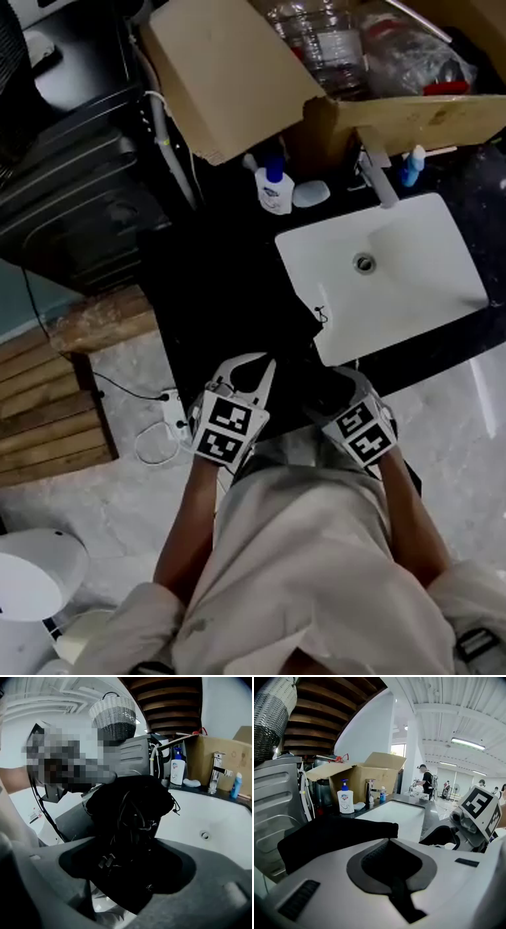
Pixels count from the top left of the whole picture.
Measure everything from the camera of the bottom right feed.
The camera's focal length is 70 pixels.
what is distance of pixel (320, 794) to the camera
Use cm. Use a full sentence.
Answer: The z-distance from the camera to pixel (320, 794) is 105.0 cm.
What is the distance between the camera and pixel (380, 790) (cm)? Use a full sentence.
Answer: Measured from the camera, pixel (380, 790) is 44.9 cm away.
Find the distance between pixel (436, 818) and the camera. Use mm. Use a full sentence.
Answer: Along the camera's viewing axis, pixel (436, 818) is 348 mm out.
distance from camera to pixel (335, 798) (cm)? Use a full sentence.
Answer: Pixel (335, 798) has a depth from the camera of 70.7 cm.
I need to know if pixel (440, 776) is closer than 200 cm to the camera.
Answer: Nope.
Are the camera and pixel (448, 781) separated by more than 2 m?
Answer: Yep.
